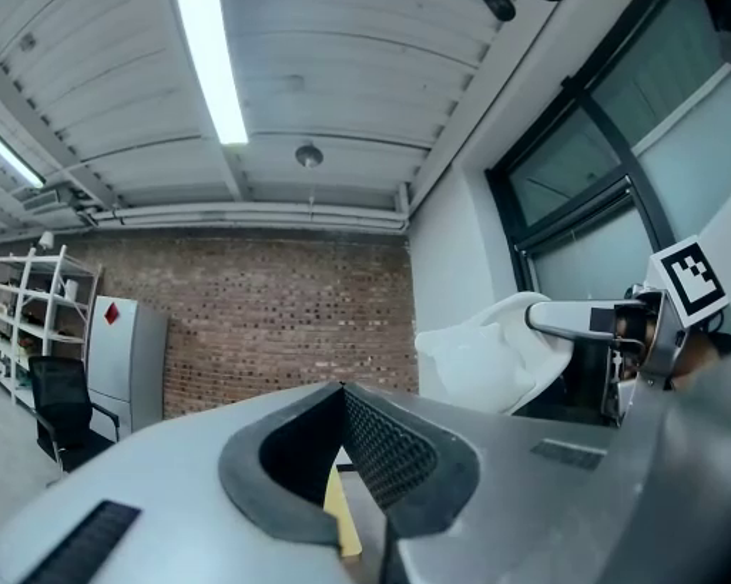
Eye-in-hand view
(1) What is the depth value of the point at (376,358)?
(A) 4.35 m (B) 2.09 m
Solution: B
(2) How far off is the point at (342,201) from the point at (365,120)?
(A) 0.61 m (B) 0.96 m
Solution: B
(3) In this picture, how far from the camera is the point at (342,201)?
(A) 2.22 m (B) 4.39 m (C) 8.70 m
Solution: A
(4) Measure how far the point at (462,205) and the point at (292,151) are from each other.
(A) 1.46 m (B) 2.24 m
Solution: A
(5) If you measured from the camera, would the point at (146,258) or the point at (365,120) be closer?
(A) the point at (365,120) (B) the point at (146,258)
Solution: A
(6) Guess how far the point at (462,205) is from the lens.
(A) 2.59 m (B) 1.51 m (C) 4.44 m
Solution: B
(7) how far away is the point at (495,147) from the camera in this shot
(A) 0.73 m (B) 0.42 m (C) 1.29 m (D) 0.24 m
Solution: C
